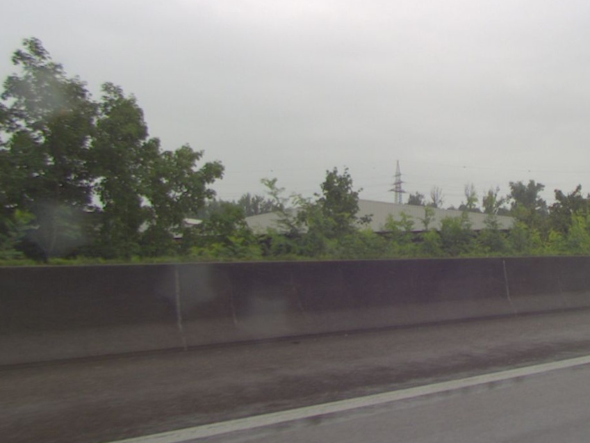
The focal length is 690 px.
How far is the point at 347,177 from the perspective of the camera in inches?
908

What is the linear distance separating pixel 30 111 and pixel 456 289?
13.3 meters

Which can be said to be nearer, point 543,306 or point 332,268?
point 332,268

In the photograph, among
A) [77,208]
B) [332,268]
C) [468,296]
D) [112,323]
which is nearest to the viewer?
[112,323]

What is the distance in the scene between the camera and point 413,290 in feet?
39.0

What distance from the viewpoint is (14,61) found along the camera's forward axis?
18.1 meters

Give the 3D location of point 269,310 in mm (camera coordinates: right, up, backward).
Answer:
(-344, -1270, -10355)

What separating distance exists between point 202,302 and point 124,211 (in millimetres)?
14104

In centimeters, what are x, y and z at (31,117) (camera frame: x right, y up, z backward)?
(-625, 240, -1791)

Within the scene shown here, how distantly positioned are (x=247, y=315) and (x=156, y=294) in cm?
134

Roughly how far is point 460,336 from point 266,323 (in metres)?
2.94

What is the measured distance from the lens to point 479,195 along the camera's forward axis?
16759mm

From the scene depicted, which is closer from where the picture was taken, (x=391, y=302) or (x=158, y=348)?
(x=158, y=348)

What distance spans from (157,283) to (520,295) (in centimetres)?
736

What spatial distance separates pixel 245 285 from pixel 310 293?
108cm

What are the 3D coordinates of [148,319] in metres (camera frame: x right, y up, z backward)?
(-1.89, -1.25, -9.48)

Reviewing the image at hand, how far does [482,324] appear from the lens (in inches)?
463

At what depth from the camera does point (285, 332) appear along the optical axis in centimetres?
1033

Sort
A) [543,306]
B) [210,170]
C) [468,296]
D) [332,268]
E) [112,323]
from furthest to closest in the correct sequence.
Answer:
[210,170], [543,306], [468,296], [332,268], [112,323]

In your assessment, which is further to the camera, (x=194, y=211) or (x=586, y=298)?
(x=194, y=211)

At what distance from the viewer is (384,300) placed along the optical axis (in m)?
11.5

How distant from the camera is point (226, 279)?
10138 mm

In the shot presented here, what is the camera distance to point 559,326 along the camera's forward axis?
36.8ft
